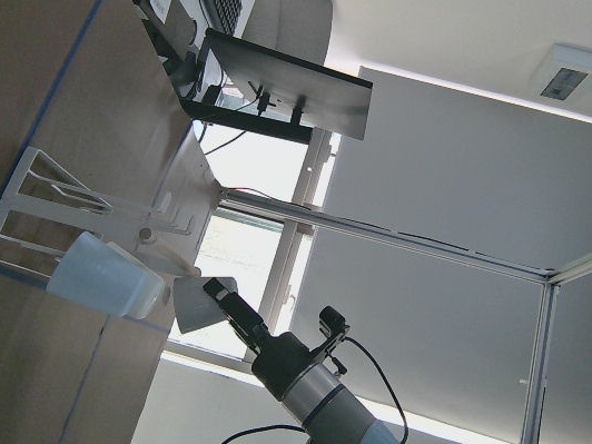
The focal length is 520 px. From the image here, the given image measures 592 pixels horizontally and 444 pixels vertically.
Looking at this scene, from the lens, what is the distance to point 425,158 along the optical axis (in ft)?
8.72

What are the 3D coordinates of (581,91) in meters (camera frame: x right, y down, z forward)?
(1.360, -0.621, 2.410)

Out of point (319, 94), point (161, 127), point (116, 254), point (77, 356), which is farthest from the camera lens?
point (319, 94)

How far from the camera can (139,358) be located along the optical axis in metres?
1.15

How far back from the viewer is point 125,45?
746mm

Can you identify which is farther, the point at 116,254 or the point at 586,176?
the point at 586,176

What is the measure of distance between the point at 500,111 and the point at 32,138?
254.7 cm

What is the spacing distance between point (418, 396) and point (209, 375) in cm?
95.8

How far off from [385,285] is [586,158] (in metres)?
1.25

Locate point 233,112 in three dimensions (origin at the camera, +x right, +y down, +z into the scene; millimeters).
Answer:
(-143, -249, 1193)

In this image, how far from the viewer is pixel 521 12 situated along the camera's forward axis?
2.14 m

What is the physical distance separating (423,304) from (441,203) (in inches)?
21.05

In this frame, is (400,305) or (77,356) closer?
(77,356)

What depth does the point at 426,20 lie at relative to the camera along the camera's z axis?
2.35 metres

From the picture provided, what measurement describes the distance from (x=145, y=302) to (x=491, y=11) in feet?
6.93

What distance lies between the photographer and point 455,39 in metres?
2.41

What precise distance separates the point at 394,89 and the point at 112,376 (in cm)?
218.8

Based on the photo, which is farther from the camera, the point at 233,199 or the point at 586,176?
the point at 586,176

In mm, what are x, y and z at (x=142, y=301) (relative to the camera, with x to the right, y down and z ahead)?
(-179, 93, 616)

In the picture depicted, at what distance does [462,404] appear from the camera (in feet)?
7.56

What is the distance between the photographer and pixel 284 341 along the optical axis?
2.257ft

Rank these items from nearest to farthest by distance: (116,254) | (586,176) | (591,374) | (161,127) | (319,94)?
(116,254) < (161,127) < (319,94) < (591,374) < (586,176)

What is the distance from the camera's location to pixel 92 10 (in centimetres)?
65.0
